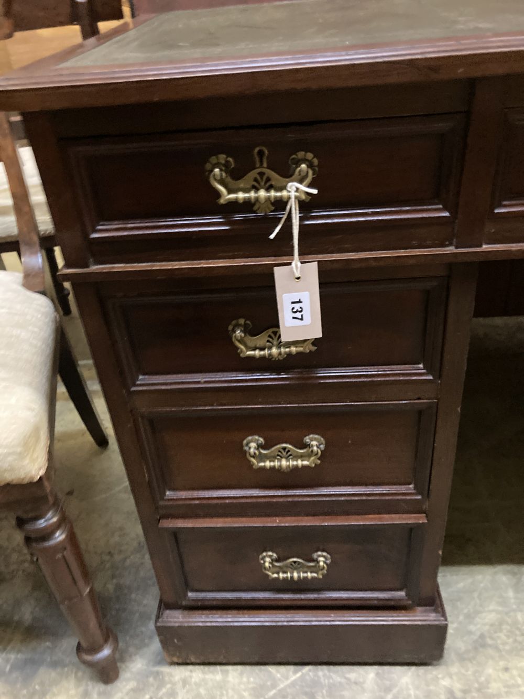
Q: distance camera the long frieze drawer at (x=259, y=172)
(in centimetres) A rough figure will do.
A: 77
Q: What's the camera's distance to the chair leg at (x=71, y=587), in centimetres? A rough figure will do.
A: 100
Q: does the paper auction tag at (x=298, y=302) sit further than 100 cm away from the lens
A: No.
Q: Estimate how far from the lens the white string on tag at (x=294, y=222) is. (in centimetres) A rough figure will do.
A: 77
Q: Say how much deeper pixel (x=461, y=522) sits than pixel (x=383, y=416). (in centimetres) A rough figure will do.
A: 40
Q: How far is the brass drawer handle at (x=260, y=179) from me, looking through this camera, in centimetres? A rough figure will do.
A: 77
